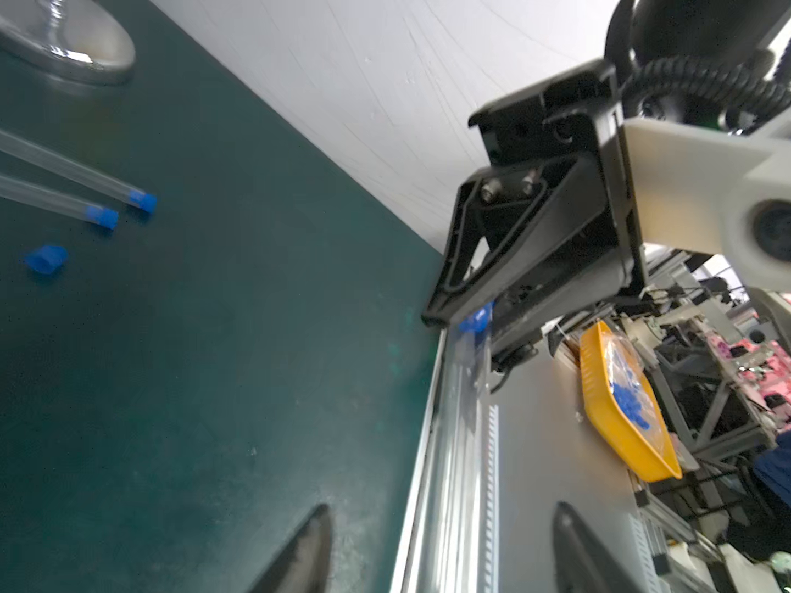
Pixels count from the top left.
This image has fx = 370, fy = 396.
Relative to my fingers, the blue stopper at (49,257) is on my left.
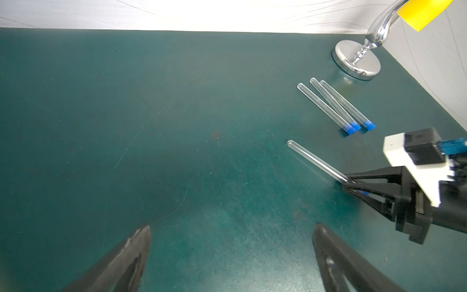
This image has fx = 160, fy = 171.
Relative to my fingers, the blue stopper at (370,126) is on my right.
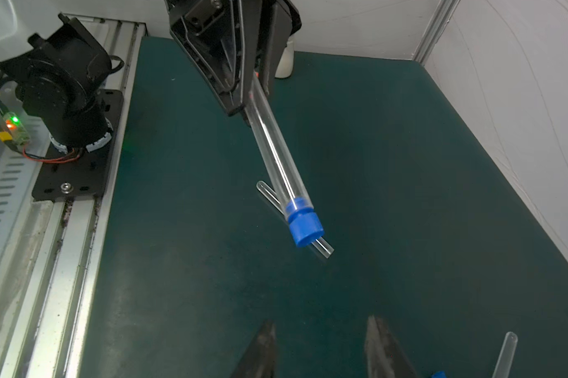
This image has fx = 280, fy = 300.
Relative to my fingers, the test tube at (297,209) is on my left.
